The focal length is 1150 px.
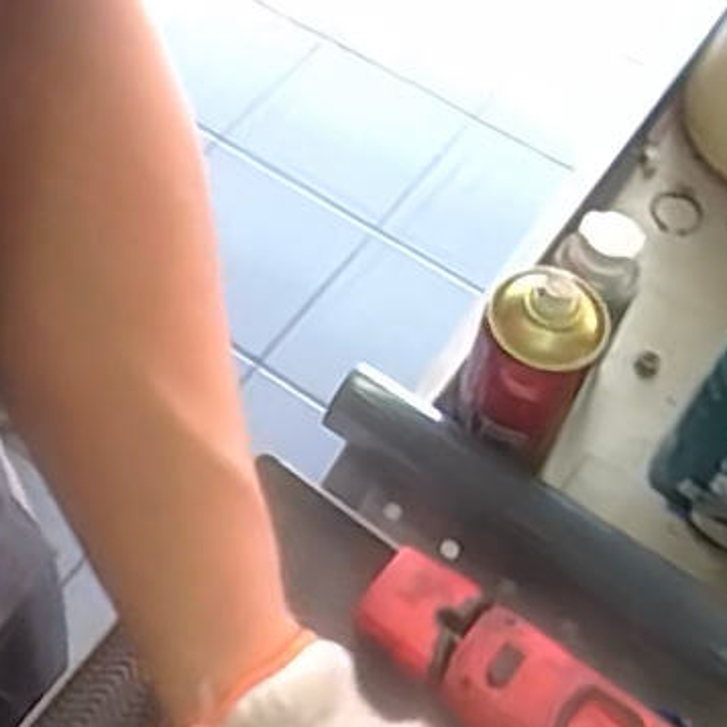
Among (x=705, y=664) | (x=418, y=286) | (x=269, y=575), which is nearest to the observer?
(x=269, y=575)

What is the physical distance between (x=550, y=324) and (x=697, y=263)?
1.002 feet

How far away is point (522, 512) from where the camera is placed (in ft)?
2.077

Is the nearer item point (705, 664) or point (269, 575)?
point (269, 575)

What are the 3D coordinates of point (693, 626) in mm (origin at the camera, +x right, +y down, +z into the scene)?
(170, 135, 615)

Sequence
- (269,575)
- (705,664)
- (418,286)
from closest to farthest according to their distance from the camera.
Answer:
(269,575) → (705,664) → (418,286)

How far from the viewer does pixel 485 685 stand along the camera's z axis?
53.1 cm

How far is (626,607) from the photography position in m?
0.628

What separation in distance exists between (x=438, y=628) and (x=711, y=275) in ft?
1.350

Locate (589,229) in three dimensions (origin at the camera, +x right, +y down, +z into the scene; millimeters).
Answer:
(131, -79, 669)

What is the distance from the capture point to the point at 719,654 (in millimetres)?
615

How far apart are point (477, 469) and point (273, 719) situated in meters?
0.323

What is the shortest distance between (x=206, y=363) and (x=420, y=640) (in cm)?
24.3

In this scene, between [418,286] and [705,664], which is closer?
[705,664]

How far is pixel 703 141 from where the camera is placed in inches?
35.09

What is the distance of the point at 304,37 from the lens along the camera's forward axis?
79.59 inches

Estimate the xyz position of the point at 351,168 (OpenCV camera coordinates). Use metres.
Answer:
(-0.023, -0.364, 2.110)

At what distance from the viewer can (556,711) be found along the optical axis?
531mm

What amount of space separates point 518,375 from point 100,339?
30.5cm

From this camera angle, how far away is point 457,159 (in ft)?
6.432

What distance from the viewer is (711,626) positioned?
2.003 feet

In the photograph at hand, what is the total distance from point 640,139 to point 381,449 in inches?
14.96
